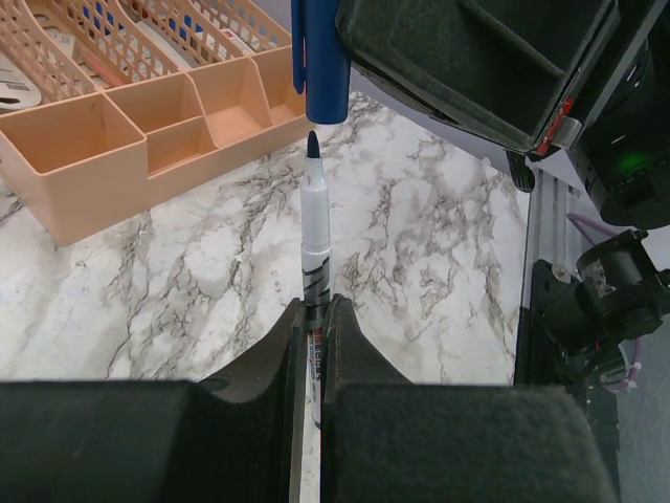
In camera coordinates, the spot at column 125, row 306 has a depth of 33.6cm.
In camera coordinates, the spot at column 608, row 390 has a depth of 46.1cm.
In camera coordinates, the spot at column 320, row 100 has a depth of 10.1cm.
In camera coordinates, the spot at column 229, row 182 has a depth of 44.5cm.
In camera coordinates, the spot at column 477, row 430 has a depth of 3.2cm.
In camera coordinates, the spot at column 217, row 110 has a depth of 45.8cm.
